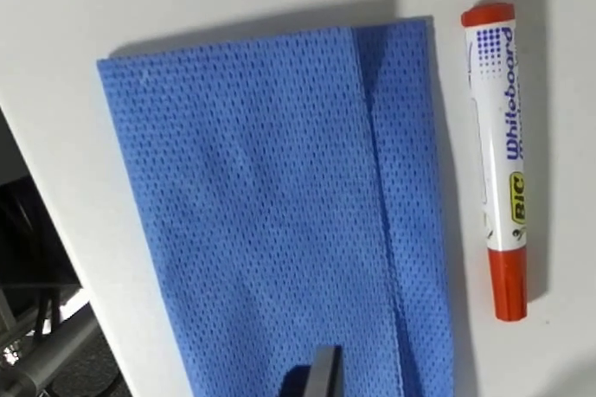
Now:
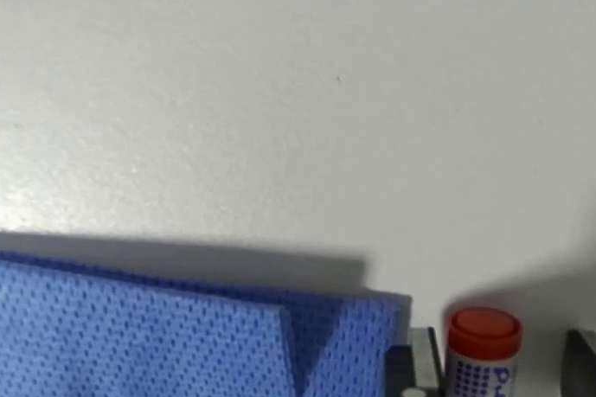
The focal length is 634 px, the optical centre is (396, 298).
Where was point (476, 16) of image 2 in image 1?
out of view
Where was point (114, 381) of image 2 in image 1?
[234, 135]
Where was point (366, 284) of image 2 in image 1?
[399, 14]
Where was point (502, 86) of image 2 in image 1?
out of view
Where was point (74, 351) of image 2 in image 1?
[202, 114]
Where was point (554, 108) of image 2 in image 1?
out of view
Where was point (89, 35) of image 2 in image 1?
out of view
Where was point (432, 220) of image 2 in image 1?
out of view
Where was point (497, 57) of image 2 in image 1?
out of view
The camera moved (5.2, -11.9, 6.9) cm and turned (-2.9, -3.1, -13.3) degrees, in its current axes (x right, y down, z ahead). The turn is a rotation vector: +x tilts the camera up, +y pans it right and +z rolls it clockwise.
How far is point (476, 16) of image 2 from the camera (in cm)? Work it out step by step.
Match in image 1: out of view, so can't triangulate
Estimated depth ~ 14.8 cm
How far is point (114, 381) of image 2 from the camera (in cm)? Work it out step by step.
Match in image 1: (234, 135)
Lens distortion: small
Corrected for the turn = (234, 135) rotated by (2.9, 3.1, 13.3) degrees = (313, 73)
Disparity in y = 73 - 381 = -308 px
Pixels from centre = 73 - 298 = -225 px
Depth = (focal length * move down - pixels from centre * move ahead) / disparity = (634 * (-11.9) - (-225) * 6.9) / (-308) = (-7544.6 - (-1552.5)) / (-308) = -5992.1 / (-308) = 19.5 cm
